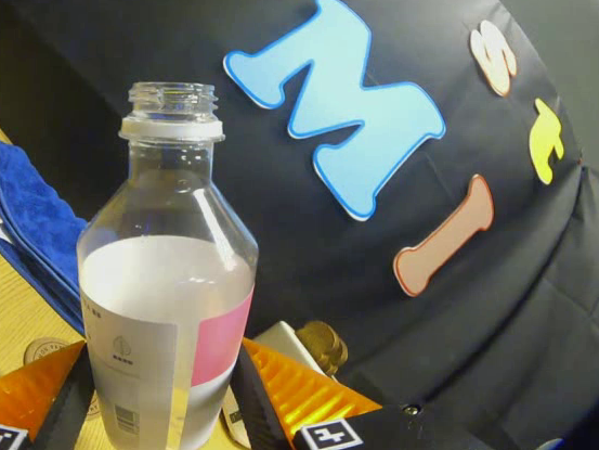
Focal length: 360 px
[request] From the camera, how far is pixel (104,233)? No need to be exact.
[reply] About 0.09 m.
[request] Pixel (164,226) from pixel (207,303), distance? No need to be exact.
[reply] About 0.03 m.
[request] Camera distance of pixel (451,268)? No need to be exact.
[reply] About 0.75 m.
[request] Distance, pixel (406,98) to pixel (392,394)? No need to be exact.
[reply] About 0.75 m.
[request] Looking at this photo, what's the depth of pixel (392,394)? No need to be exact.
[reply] About 0.77 m.
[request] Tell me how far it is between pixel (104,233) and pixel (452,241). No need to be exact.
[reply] About 0.76 m.
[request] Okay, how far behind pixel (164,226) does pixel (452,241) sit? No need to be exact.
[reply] About 0.64 m.
